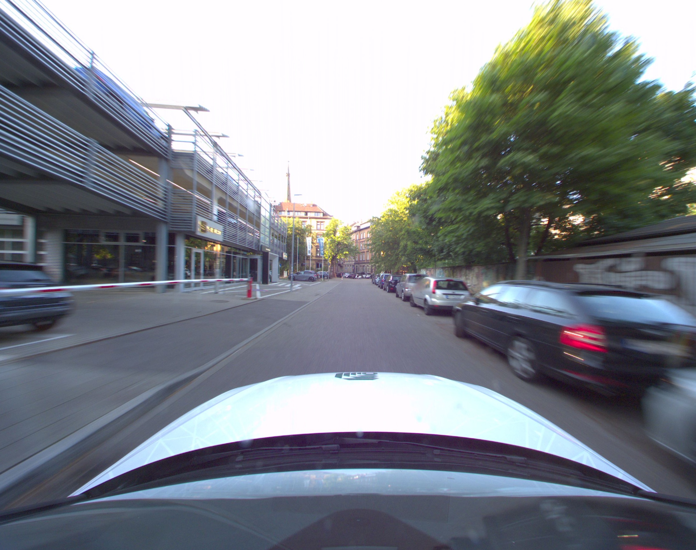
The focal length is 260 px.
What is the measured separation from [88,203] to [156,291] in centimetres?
472

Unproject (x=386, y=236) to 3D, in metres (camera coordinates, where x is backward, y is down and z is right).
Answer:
(-31.66, -4.37, 4.13)

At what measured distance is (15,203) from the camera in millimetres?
12058

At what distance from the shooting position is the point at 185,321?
737 centimetres

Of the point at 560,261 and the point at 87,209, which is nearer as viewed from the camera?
the point at 560,261

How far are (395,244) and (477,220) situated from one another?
2346cm

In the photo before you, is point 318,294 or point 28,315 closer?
point 28,315

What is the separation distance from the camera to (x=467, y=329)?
5997mm

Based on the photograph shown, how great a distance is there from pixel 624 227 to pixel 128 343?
15.8m

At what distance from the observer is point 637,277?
646 centimetres

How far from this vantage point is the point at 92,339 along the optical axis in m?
5.14

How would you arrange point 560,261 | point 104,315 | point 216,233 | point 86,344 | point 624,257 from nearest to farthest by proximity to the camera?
point 86,344 < point 624,257 < point 104,315 < point 560,261 < point 216,233

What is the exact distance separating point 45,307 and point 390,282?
753 inches

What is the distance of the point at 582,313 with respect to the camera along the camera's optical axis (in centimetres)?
315

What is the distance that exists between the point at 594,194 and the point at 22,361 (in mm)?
13697

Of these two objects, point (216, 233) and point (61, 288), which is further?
point (216, 233)

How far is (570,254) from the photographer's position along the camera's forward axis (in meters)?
8.42

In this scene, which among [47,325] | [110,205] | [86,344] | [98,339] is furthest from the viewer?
[110,205]

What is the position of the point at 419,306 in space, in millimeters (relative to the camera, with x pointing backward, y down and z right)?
(-12307, 1540, 3127)

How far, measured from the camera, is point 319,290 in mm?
22774

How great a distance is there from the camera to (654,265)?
605cm

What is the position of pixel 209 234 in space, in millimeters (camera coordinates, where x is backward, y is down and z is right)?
(-14986, -2240, -8281)

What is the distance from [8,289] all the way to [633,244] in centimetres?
1373
